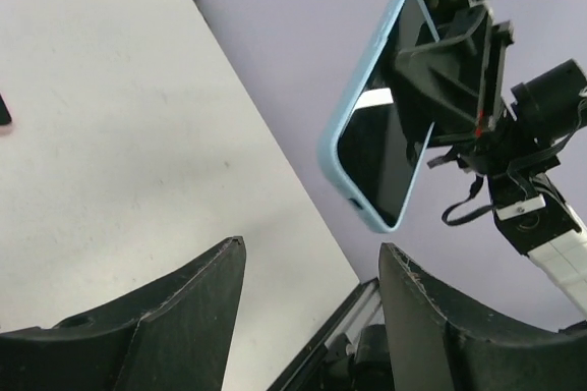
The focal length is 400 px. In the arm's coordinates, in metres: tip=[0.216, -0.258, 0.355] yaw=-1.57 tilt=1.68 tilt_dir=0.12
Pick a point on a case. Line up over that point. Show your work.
Case: pixel (332, 152)
Going straight down, the gripper lands: below the image
Offset right in the image ≈ 0.003 m
Offset up in the image ≈ 0.059 m
Image right, in the arm's axes = (cos(yaw), sin(yaw)) = (cos(-1.57), sin(-1.57)) = (0.001, -1.000)
Image up, in the arm's axes = (-sin(yaw), cos(yaw)) = (1.000, 0.001)
Move = offset right * image right + offset up * image up = 0.003 * (0.001, -1.000) + 0.059 * (1.000, 0.001) = (0.059, -0.003) m
Target = tip + move = (0.216, -0.258) + (0.059, -0.003) = (0.275, -0.261) m
Length of the move = sqrt(0.059^2 + (-0.003)^2) = 0.059 m
Lined up to begin with (within 0.02 m)? 0.059 >= 0.02, so no
